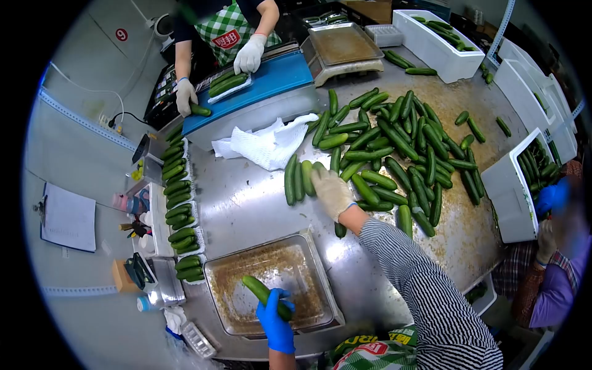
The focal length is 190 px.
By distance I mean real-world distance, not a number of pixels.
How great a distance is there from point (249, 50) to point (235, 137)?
306 millimetres

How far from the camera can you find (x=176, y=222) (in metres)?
0.58

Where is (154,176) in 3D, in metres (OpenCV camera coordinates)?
(-0.726, -0.051, 0.669)

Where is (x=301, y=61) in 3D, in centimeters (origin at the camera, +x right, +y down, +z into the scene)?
(-2.5, -41.4, 52.4)

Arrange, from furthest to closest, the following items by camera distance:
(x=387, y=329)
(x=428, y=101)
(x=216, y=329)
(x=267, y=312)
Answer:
(x=428, y=101) > (x=216, y=329) > (x=387, y=329) > (x=267, y=312)

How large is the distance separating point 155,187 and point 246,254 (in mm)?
579

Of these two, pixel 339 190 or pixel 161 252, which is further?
pixel 161 252

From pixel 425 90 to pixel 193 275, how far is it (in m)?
1.17

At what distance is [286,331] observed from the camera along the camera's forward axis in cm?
29.1

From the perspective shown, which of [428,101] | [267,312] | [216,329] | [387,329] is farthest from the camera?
[428,101]

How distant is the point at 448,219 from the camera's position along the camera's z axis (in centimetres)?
47.8

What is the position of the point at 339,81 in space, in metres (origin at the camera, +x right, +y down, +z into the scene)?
(0.129, -0.442, 0.691)

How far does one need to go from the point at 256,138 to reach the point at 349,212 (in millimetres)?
389

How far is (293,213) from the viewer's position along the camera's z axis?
580mm

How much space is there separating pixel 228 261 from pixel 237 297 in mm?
105

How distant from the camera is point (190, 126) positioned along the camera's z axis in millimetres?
551

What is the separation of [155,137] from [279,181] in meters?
0.92

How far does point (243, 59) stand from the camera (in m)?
0.48

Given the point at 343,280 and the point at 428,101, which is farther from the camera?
the point at 428,101

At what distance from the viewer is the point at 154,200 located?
0.61 m

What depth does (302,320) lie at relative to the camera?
38.3 centimetres

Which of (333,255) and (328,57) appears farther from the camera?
(328,57)

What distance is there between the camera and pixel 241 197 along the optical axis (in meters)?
0.63
